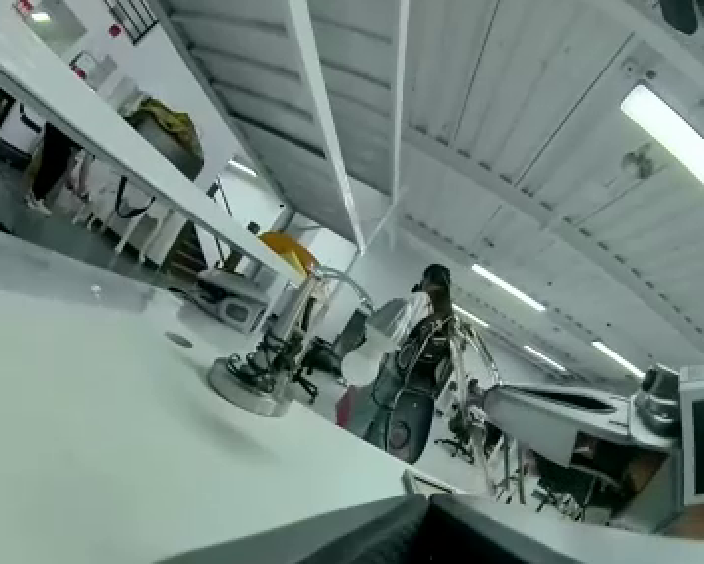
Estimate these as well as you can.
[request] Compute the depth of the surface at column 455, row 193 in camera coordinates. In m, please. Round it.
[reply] 3.4 m.
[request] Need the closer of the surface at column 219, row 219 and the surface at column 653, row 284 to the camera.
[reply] The surface at column 219, row 219.
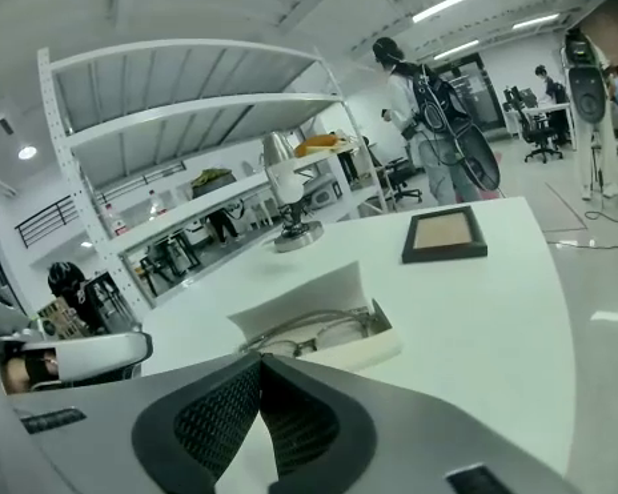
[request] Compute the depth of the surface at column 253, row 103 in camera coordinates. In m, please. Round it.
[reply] 0.9 m.
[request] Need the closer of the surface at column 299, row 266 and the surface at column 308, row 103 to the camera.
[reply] The surface at column 299, row 266.
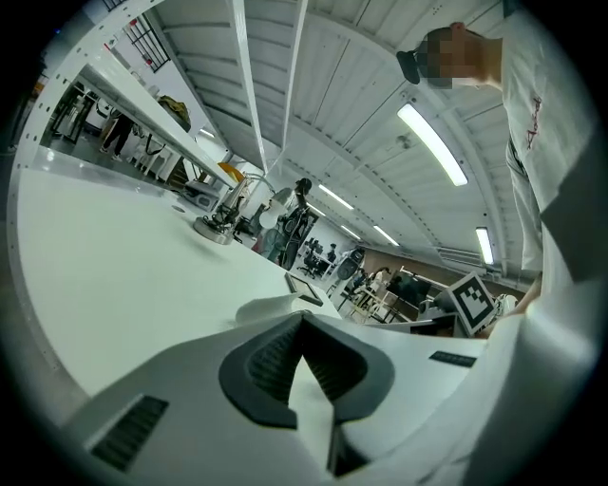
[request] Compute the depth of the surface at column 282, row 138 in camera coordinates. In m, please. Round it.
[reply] 1.5 m.
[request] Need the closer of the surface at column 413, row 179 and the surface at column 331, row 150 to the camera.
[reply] The surface at column 413, row 179.
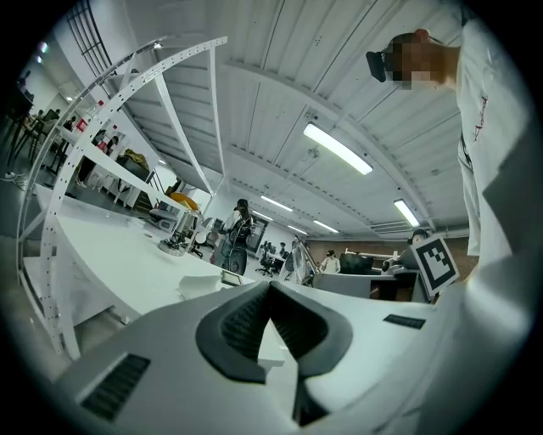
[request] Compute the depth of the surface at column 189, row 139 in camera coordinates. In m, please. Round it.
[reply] 1.4 m.
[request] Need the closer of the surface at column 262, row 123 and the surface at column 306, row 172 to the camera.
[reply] The surface at column 262, row 123.
